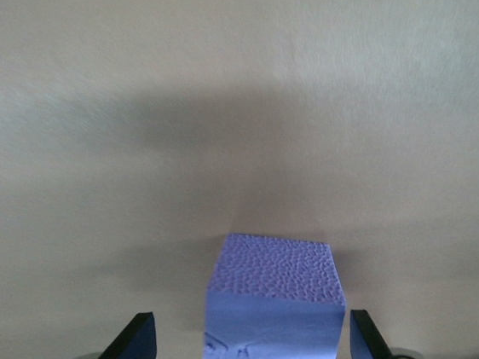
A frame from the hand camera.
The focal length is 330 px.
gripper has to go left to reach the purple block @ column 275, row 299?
No.
